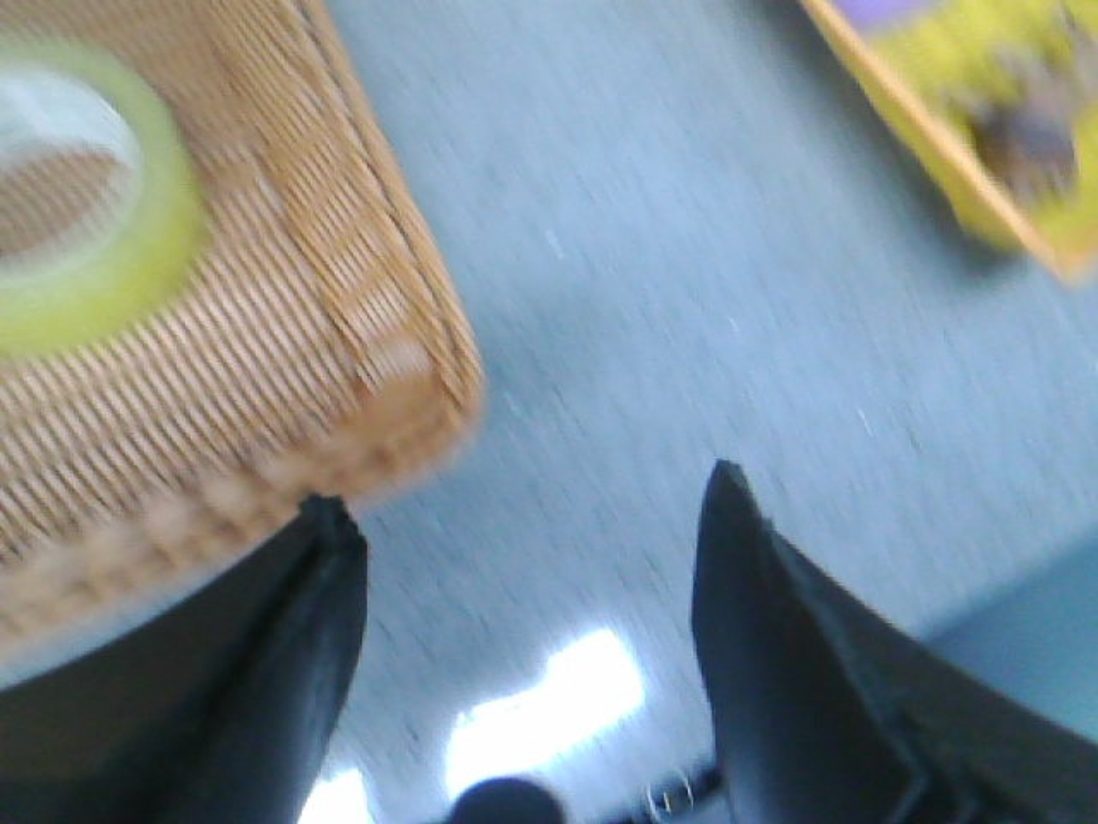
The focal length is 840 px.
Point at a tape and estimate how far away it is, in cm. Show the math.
Location: (105, 270)
Edge pixels: (102, 52), (102, 335)
Span in pixels = 335 - 52 = 283 px
True span ≈ 10.2 cm
Depth = focal length × true span / span in pixels = 840 × 10.2 / 283 = 30.3 cm
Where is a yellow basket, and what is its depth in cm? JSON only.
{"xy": [920, 59], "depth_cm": 42.4}
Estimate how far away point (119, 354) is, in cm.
32.4
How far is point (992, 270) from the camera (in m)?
0.403
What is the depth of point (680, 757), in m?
0.323
